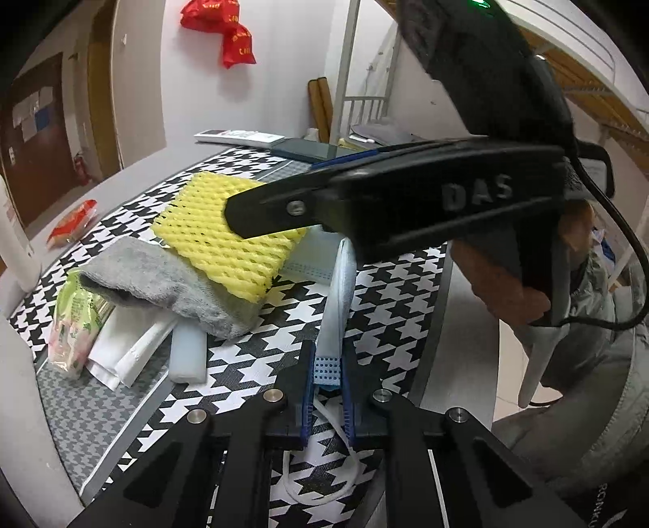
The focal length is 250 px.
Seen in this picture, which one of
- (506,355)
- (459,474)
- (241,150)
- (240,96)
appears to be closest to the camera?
(459,474)

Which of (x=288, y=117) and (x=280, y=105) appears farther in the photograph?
(x=288, y=117)

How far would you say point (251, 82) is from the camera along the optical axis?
3.797 feet

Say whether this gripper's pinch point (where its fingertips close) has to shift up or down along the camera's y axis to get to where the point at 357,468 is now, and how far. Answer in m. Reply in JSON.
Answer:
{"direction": "down", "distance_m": 0.058}

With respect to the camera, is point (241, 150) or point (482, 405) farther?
point (241, 150)

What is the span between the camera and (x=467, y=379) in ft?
0.451

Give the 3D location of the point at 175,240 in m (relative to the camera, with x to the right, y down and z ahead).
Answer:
(-0.096, -0.027, 0.137)

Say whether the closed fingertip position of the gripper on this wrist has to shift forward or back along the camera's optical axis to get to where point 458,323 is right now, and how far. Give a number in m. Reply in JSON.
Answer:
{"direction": "forward", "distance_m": 0.038}

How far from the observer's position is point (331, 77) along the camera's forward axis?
5.675ft

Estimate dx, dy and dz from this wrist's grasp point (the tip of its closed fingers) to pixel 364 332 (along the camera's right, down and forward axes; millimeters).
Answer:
(24, -3, 25)

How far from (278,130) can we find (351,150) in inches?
65.72

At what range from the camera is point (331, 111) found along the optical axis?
75.91 inches

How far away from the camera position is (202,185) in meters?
0.165

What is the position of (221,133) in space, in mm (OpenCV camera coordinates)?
(-193, -273, 371)

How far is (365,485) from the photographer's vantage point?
93 mm

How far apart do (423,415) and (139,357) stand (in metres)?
0.137

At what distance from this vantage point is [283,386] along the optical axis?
0.084 m

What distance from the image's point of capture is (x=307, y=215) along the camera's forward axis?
0.075 metres

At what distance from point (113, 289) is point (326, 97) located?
7.863ft

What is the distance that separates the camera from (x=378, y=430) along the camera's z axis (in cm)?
6.4

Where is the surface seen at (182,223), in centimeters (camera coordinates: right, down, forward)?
(-9.8, -4.0, 14.6)

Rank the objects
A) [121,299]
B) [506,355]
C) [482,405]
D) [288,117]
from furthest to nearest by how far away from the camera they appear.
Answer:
[288,117] → [506,355] → [482,405] → [121,299]

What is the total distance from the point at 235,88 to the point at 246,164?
1.330 meters

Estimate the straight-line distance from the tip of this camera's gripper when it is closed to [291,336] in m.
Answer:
0.027

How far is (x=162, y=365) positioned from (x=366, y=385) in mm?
120

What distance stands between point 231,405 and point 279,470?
1.66 inches
